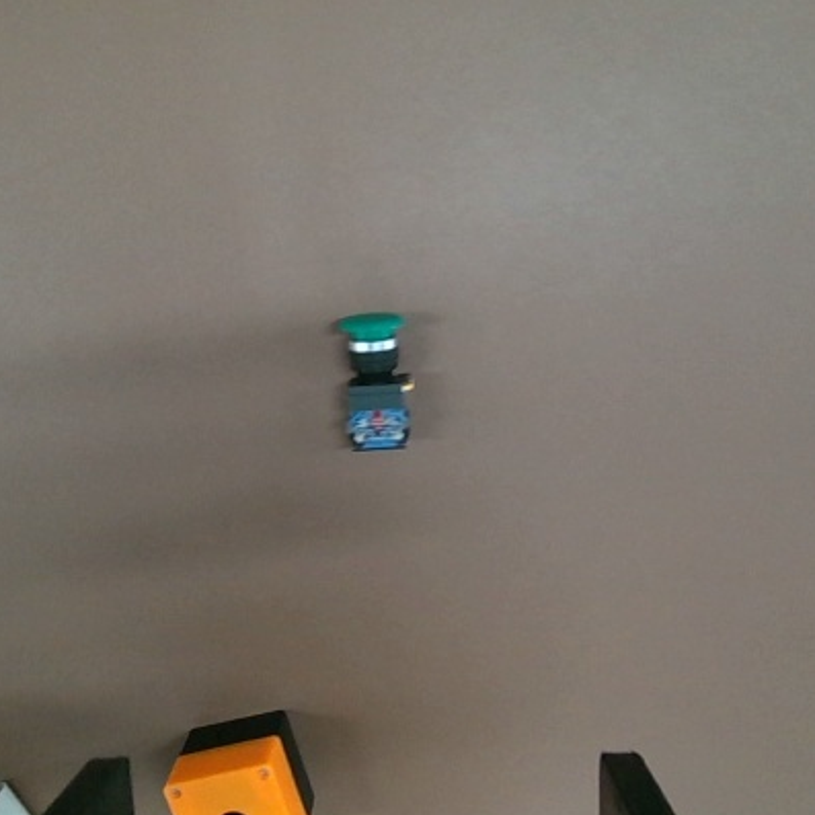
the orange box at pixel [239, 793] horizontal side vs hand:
Left.
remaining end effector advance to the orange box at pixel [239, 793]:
32 centimeters.
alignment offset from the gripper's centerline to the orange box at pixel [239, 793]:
10 centimeters left, then 18 centimeters down.
